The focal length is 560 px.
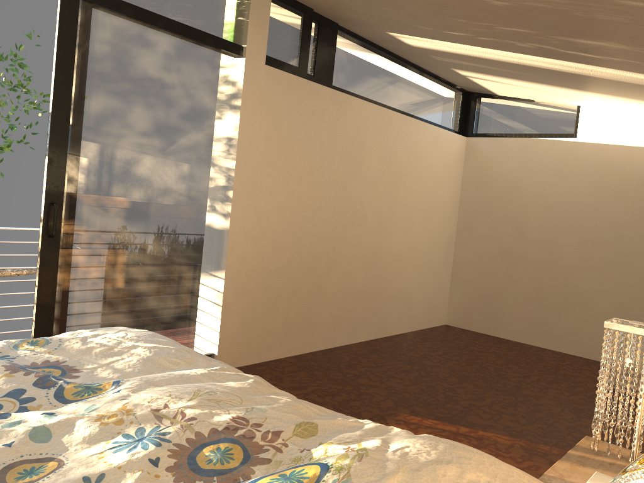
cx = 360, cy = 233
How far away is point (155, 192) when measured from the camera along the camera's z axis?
10.1 ft

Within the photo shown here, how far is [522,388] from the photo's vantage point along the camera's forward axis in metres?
3.85

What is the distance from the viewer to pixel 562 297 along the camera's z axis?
16.9ft

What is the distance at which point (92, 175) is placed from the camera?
2806 millimetres

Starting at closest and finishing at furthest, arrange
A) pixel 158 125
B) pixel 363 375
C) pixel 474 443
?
pixel 474 443 < pixel 158 125 < pixel 363 375

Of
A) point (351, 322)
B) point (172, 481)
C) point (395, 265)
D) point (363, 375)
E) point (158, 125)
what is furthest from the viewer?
point (395, 265)

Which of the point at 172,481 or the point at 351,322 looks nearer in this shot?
the point at 172,481

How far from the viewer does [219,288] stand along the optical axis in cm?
351

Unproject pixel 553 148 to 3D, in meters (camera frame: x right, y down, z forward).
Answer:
(1.82, -0.80, 5.23)

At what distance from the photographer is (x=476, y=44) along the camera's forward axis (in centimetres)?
380

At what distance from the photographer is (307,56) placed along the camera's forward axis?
3.89m

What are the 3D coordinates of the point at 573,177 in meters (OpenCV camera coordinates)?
(1.96, -0.52, 5.11)

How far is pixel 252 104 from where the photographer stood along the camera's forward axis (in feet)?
11.5

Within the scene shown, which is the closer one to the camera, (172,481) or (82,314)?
(172,481)

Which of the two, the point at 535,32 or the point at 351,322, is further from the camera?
the point at 351,322

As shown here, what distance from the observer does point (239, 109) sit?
346cm

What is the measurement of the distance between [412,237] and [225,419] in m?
4.05

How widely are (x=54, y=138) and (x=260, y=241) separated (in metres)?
1.42

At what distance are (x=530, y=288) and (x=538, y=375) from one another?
1.26 meters

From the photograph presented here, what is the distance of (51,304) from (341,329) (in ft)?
7.45

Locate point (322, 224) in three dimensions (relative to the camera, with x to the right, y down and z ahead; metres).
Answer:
(-0.29, -0.06, 4.17)

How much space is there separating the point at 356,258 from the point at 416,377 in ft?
3.68

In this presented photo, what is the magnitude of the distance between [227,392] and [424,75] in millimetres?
4336
